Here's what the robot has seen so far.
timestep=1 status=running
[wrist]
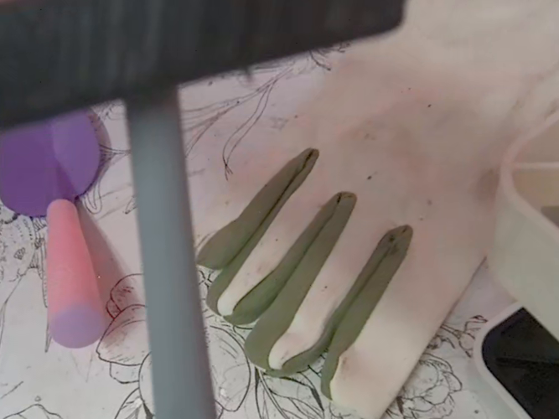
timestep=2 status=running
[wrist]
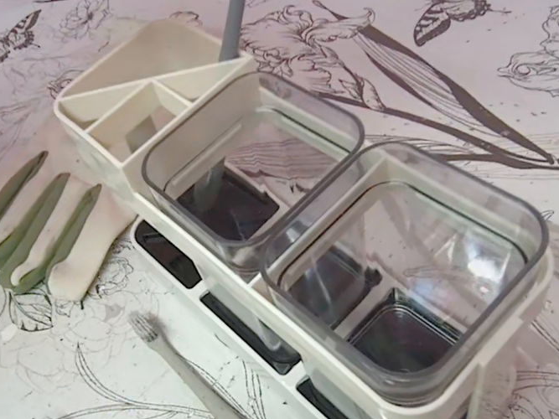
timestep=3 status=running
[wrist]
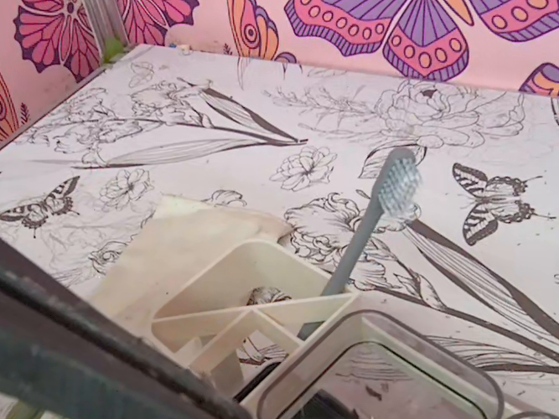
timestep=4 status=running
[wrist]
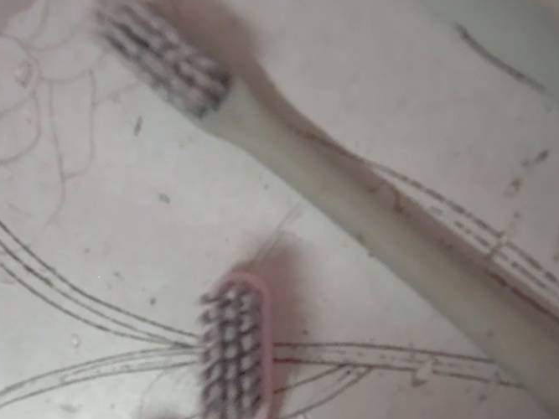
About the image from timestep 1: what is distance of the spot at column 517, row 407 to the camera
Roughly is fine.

Looking through the camera, the spot at column 517, row 407 is about 20cm away.

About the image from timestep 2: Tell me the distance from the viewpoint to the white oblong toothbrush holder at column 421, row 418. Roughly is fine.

As far as I can tell, the white oblong toothbrush holder at column 421, row 418 is 17cm from the camera.

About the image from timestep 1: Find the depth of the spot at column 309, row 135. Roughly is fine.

The spot at column 309, row 135 lies at roughly 32cm from the camera.

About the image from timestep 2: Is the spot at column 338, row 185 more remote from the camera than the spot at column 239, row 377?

No.

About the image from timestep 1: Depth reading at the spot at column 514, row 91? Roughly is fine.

The spot at column 514, row 91 appears at a camera distance of 30cm.

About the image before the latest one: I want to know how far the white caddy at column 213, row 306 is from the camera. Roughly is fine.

Along the camera's viewing axis, the white caddy at column 213, row 306 is 28cm out.

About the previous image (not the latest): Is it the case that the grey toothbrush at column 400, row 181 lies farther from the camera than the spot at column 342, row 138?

No.

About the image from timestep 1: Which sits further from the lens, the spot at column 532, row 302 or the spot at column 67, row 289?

Of the spot at column 67, row 289 and the spot at column 532, row 302, the more remote from the camera is the spot at column 67, row 289.

